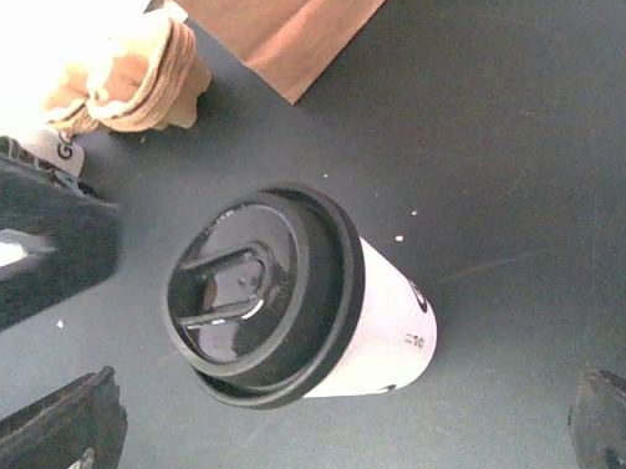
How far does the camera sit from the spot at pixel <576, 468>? 8.0 inches
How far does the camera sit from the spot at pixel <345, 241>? 6.8 inches
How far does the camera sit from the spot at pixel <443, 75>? 12.3 inches
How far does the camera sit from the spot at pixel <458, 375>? 9.6 inches
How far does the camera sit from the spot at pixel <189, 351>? 7.2 inches
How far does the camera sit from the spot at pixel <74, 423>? 3.2 inches
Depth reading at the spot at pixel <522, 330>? 9.2 inches
